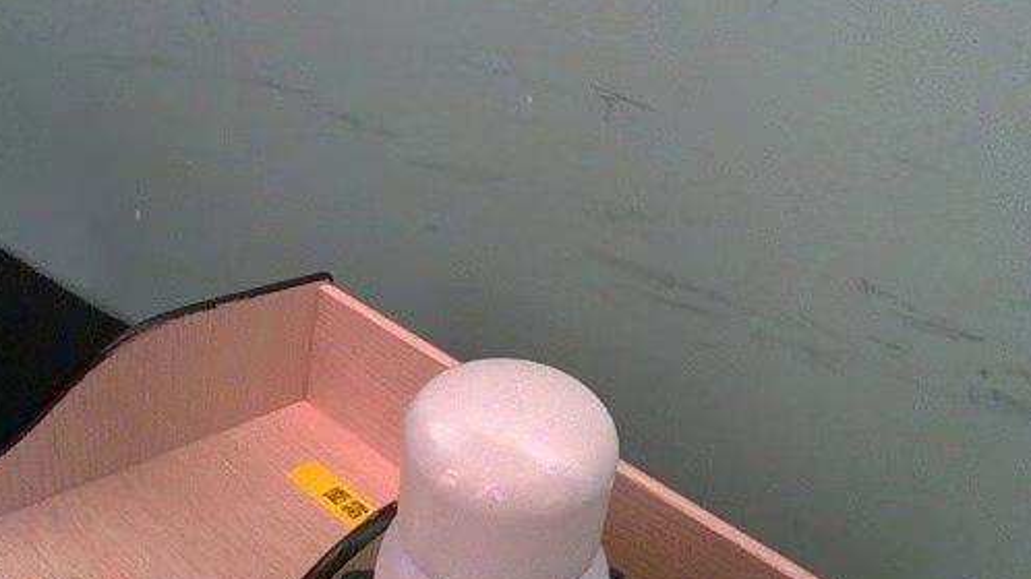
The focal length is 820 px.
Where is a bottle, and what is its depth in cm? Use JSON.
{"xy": [493, 571], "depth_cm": 12.4}
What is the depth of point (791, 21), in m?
0.260
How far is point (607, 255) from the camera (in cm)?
32.3
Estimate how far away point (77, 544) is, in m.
0.248
